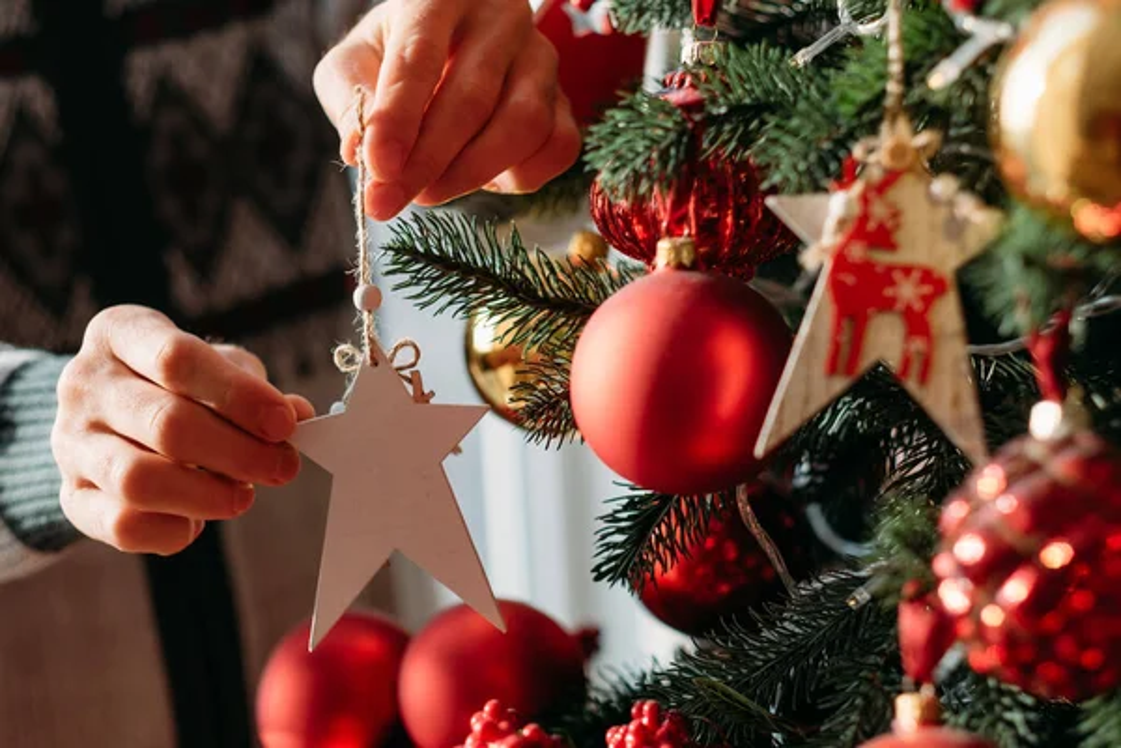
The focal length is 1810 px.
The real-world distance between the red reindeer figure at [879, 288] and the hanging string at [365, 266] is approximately 209mm.
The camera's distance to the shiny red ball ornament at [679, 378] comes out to 541mm.
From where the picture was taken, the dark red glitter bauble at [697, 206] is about 594mm away.
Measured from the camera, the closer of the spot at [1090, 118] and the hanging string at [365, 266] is the spot at [1090, 118].
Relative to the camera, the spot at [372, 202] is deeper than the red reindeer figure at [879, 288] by 116mm.
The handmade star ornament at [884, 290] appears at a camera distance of 513mm.
